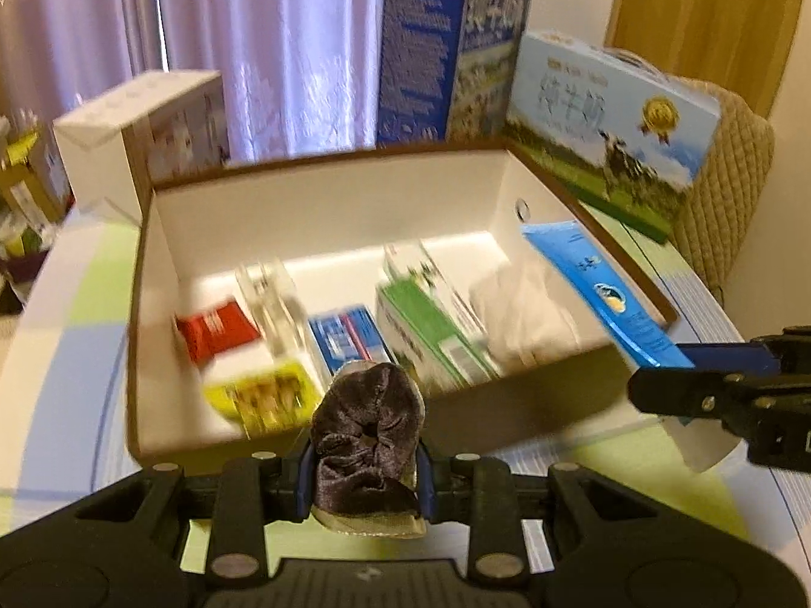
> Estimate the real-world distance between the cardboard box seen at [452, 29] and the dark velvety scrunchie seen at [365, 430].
The cardboard box seen at [452, 29] and the dark velvety scrunchie seen at [365, 430] sit about 0.408 m from each other.
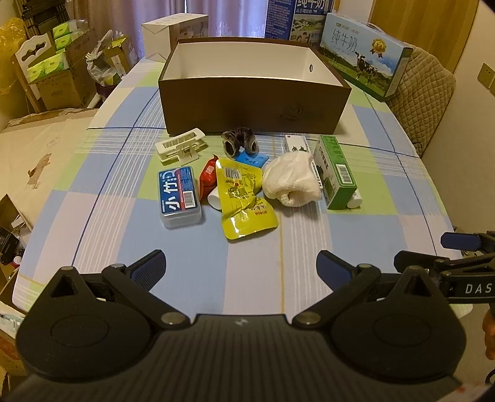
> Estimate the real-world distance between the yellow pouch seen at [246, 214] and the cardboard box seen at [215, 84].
The yellow pouch seen at [246, 214] and the cardboard box seen at [215, 84] sit about 0.213 m from each other.
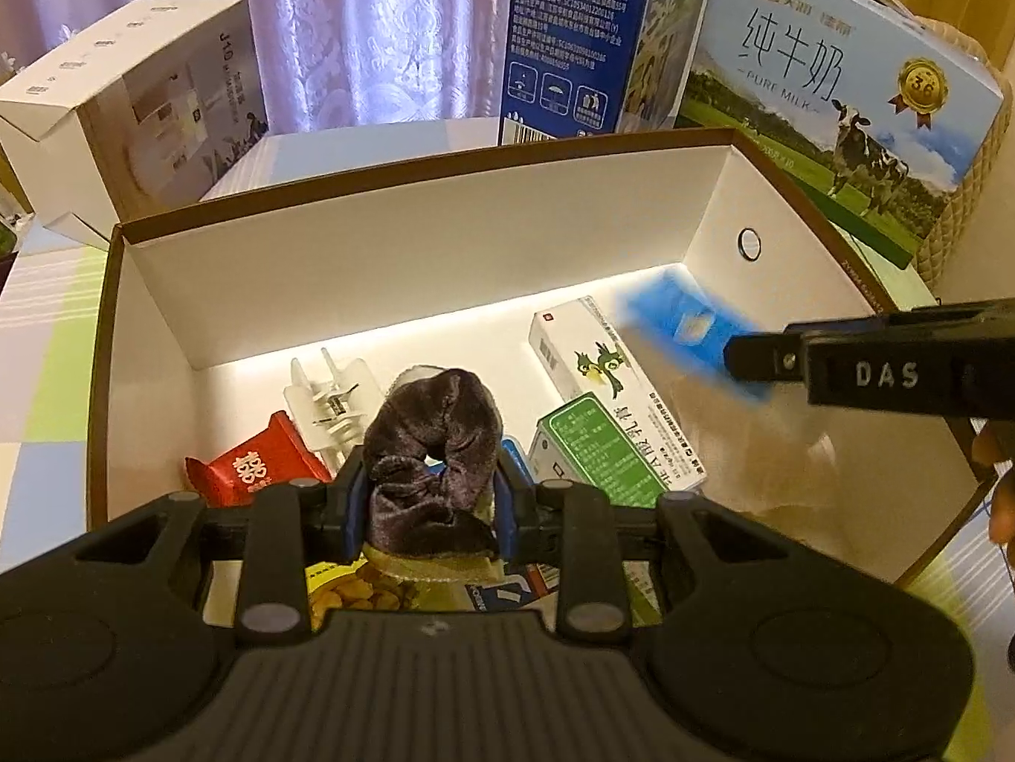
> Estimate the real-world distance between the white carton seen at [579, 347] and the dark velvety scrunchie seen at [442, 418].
The white carton seen at [579, 347] and the dark velvety scrunchie seen at [442, 418] sit about 0.175 m from each other.
